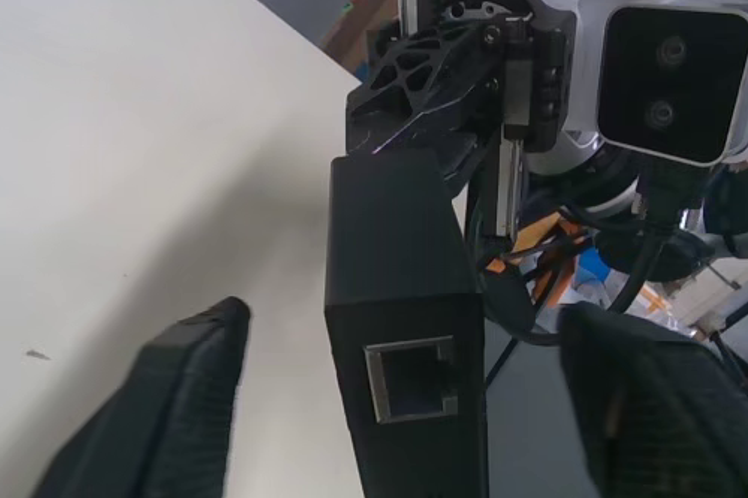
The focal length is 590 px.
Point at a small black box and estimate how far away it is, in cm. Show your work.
Pixel: (404, 302)
Endpoints: (335, 365), (483, 348)
Span in the image = sqrt((483 - 335)^2 + (365 - 348)^2) = 149 px
Real span: about 2.0 cm
Distance = focal length * real span / span in the image = 590 * 2.0 / 149 = 7.9 cm
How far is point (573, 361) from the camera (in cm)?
9.1
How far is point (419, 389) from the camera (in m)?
0.08
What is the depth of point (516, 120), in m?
0.17
